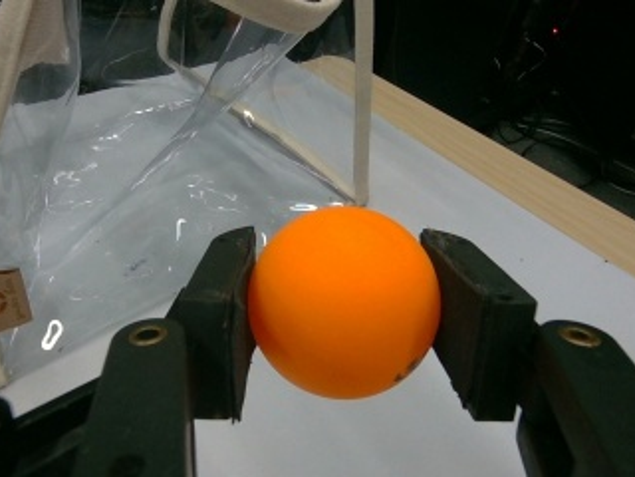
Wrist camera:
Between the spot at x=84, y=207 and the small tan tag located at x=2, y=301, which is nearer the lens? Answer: the small tan tag located at x=2, y=301
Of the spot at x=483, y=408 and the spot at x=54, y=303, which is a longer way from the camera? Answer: the spot at x=54, y=303
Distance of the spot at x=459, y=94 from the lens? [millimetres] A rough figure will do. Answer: 1507 mm
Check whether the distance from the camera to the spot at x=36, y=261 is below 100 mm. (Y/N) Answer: N
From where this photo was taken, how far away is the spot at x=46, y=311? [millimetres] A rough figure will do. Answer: 233 mm
